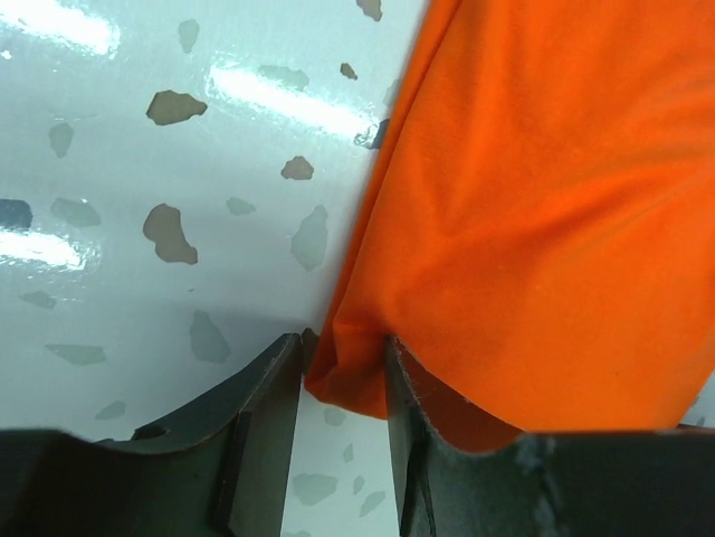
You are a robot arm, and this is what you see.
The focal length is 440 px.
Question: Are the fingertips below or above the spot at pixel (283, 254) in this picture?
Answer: The fingertips appear below the spot at pixel (283, 254) in the picture.

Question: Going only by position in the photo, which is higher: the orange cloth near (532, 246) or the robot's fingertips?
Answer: The orange cloth near (532, 246) is higher in the photo.

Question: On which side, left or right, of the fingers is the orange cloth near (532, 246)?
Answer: Right, I think.

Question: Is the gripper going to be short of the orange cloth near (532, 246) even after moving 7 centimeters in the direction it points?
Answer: Nope.

